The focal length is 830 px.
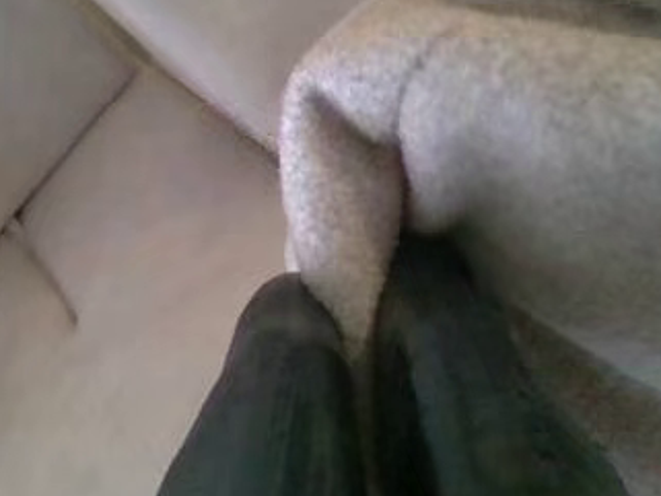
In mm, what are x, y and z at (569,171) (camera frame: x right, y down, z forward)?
(20, -7, 73)

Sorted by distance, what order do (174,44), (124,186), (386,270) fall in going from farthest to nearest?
(124,186)
(174,44)
(386,270)

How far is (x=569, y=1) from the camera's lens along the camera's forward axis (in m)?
0.088

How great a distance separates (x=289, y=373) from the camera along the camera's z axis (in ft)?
0.226

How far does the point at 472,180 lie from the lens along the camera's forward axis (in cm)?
7.8

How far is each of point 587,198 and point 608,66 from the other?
12 mm

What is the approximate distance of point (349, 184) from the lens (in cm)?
7.9

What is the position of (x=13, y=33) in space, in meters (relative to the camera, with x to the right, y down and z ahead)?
(-0.364, -0.244, 0.912)

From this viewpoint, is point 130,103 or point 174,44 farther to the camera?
point 130,103

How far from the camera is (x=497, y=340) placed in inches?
2.66

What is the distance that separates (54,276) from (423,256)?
883 mm

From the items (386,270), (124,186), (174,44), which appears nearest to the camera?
(386,270)

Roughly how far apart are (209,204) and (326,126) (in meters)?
0.779

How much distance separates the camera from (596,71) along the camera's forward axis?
69 millimetres

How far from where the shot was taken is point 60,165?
0.998 metres

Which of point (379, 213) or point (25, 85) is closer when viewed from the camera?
point (379, 213)

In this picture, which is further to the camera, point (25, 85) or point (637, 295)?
point (25, 85)

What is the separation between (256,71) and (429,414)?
0.696m

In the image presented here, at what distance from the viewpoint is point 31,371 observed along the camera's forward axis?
0.850 meters

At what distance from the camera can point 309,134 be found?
81 millimetres

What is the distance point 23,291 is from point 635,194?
36.39 inches

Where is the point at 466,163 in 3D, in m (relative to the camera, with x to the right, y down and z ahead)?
(0.012, -0.008, 0.078)
